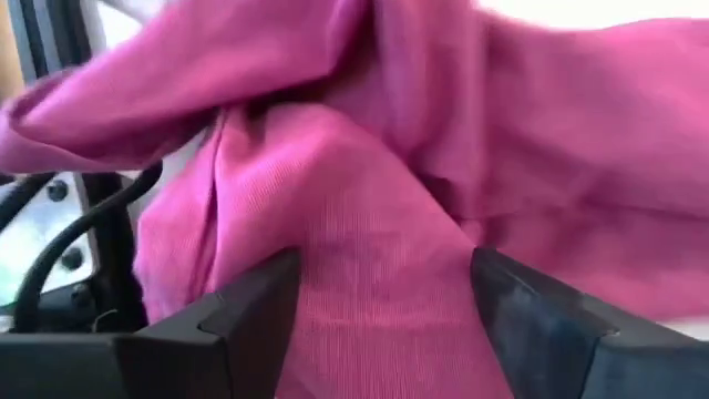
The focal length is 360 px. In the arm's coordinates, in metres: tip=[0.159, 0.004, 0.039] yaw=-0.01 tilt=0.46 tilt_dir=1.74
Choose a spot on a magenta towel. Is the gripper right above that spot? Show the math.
Magenta towel: at (434, 129)
Where the gripper would land: (390, 265)
Gap right in the image ≈ 0.015 m
Gap up in the image ≈ 0.044 m
Image right, in the arm's axes = (cos(yaw), sin(yaw)) = (cos(-0.01), sin(-0.01)) = (1.000, -0.010)
Image up, in the arm's axes = (-sin(yaw), cos(yaw)) = (0.010, 1.000)
Move = gap right * image right + gap up * image up = 0.015 * (1.000, -0.010) + 0.044 * (0.010, 1.000) = (0.015, 0.044) m
Goal = tip + move = (0.159, 0.004) + (0.015, 0.044) = (0.174, 0.048) m
Length of the move = sqrt(0.015^2 + 0.044^2) = 0.046 m
Lined up (within 0.02 m)? 0.046 >= 0.02, so no
